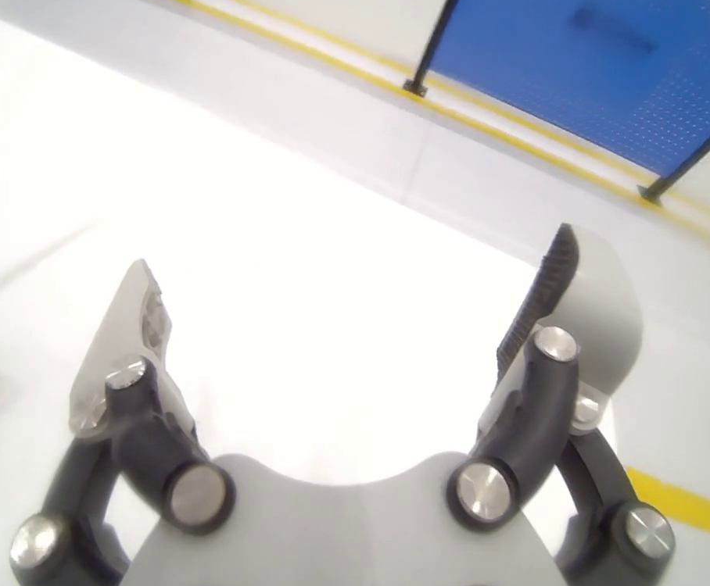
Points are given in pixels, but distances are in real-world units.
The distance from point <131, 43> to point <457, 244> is 1.87 m.
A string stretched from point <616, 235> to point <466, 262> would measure 1.75 m.
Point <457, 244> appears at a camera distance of 0.46 m.
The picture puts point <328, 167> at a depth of 1.44 m.
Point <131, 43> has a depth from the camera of 1.51 m.
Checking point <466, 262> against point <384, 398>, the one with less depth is point <384, 398>.
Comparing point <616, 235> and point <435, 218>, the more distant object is point <616, 235>.
